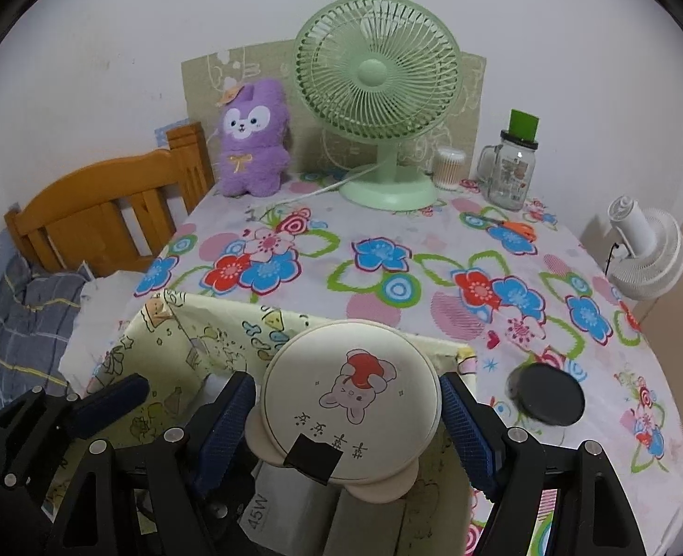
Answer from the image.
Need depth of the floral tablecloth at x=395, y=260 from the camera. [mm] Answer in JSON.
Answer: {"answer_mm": 335}
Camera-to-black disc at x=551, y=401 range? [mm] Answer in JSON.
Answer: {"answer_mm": 175}
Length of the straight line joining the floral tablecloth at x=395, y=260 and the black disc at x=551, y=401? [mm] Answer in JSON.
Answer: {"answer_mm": 228}
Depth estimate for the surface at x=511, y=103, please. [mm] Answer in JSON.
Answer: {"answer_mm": 441}
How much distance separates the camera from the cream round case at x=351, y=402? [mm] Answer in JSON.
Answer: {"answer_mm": 103}
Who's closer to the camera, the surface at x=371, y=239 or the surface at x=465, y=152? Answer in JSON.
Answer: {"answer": "surface at x=371, y=239"}
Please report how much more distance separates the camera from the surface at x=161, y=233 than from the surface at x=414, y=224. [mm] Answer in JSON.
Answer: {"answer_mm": 208}
